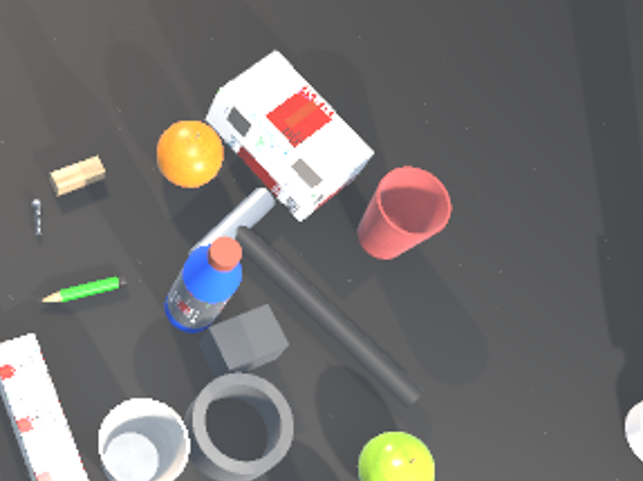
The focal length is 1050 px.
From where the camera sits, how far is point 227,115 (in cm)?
115.1

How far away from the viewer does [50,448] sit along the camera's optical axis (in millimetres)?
948

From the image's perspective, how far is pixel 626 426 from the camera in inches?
47.08

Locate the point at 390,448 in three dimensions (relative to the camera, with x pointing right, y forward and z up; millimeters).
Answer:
(64, 1034, -201)

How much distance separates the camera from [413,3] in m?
1.348

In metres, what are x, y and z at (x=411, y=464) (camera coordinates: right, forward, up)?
(0.082, 1.029, -0.215)

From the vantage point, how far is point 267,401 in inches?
40.88

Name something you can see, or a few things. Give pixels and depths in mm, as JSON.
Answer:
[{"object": "block", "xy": [77, 175], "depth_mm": 1092}, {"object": "box", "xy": [43, 437], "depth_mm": 950}, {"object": "bottle", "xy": [204, 285], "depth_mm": 981}]

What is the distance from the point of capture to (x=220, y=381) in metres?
1.019

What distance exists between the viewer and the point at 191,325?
1.060 metres

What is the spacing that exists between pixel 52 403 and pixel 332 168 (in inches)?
15.28

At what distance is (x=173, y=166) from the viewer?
109.8 cm
